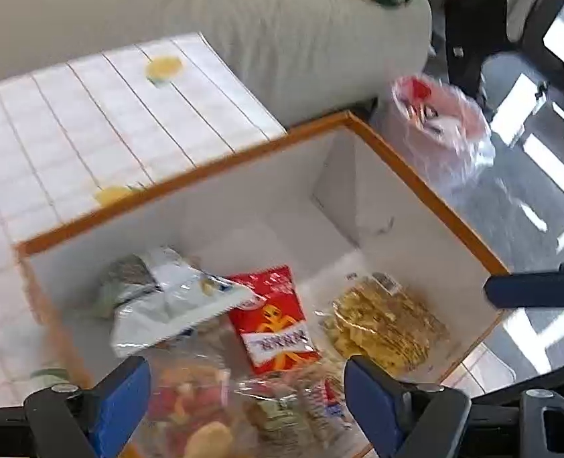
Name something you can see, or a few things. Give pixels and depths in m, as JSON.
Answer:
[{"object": "white-grey bag", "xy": [171, 300], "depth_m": 0.329}, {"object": "lemon-print tablecloth", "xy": [57, 116], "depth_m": 0.500}, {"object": "greenish packet", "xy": [285, 417], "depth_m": 0.307}, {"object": "pink bin bag", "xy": [439, 129], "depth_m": 1.007}, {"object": "red packet", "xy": [272, 323], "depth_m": 0.369}]

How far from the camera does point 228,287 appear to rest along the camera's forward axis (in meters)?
0.354

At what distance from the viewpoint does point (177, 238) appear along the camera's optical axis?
38.9 centimetres

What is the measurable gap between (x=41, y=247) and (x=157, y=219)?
0.092m

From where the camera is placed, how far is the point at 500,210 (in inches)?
60.95

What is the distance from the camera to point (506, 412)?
0.090 m

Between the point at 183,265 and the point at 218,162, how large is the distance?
0.256ft

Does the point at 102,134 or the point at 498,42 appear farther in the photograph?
the point at 498,42

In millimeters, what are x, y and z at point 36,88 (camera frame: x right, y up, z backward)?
(-286, 168, -520)

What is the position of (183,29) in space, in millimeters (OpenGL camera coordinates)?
(-141, 293, -680)

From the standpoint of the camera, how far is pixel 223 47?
0.749m

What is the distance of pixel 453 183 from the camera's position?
98.3cm

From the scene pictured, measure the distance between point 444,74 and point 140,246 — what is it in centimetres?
120.1

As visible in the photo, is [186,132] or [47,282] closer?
[47,282]

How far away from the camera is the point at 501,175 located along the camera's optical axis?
1.701m

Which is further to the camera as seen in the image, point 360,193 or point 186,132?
point 186,132

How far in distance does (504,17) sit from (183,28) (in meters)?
0.911

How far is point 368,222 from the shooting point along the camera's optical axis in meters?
0.460
